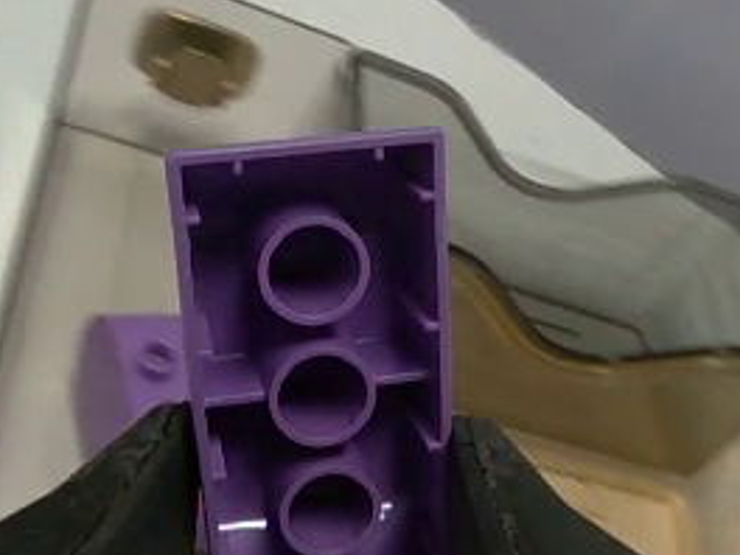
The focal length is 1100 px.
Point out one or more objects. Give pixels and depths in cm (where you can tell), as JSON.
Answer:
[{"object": "clear box", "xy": [623, 228]}, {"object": "purple lego", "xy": [312, 368], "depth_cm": 13.7}]

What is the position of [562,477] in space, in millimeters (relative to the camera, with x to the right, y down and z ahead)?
(62, 65, 355)

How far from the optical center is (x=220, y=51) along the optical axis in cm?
33.0

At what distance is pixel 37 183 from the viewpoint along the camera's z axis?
1.092 feet

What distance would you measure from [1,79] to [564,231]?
0.20m

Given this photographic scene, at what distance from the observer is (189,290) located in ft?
0.42

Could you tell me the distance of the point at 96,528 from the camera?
99 mm

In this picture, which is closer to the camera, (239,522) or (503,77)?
(239,522)

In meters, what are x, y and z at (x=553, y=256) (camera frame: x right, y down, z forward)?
(0.066, -0.007, 0.398)

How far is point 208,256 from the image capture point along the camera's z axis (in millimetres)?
135

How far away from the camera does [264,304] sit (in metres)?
0.14

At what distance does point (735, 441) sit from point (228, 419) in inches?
10.18

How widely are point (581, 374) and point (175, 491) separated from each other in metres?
0.22

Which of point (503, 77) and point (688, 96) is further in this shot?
point (688, 96)

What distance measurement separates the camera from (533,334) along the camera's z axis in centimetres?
31.6

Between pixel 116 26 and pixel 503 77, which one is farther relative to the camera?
pixel 503 77

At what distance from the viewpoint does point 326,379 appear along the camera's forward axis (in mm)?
136

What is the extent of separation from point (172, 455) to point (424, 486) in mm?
34
